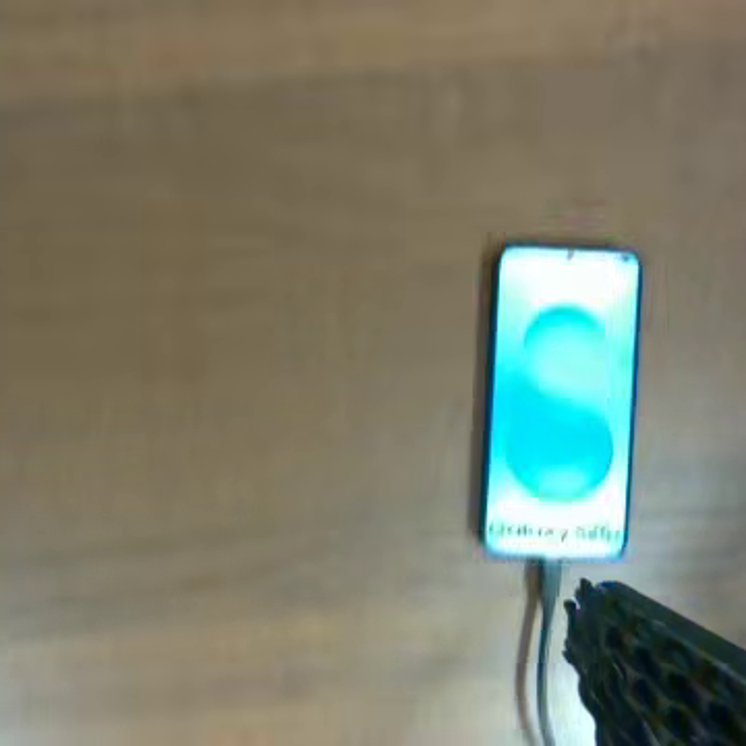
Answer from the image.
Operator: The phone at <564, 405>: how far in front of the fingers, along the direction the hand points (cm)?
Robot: 23.6cm ahead.
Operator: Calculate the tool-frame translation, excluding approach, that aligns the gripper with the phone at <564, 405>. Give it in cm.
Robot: It's 15.1cm right and 9.6cm down.
